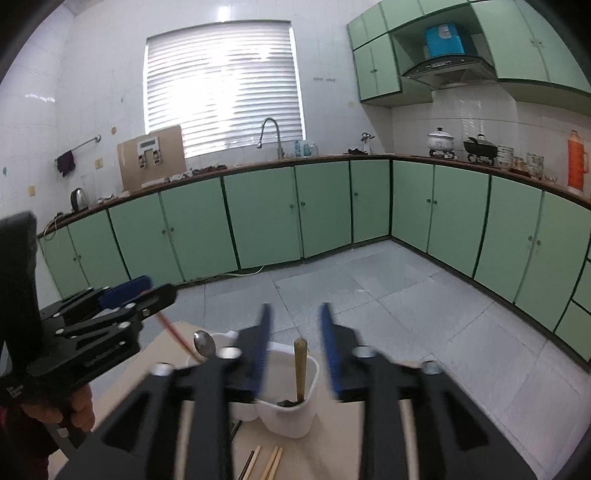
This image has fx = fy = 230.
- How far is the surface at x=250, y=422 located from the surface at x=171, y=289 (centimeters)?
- 23.5cm
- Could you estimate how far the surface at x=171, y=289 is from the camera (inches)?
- 6.4in
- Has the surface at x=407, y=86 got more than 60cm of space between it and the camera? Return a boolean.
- true
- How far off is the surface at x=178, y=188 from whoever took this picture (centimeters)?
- 128.7cm
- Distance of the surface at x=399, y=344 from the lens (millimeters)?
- 922mm
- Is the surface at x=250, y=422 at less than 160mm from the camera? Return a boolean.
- false
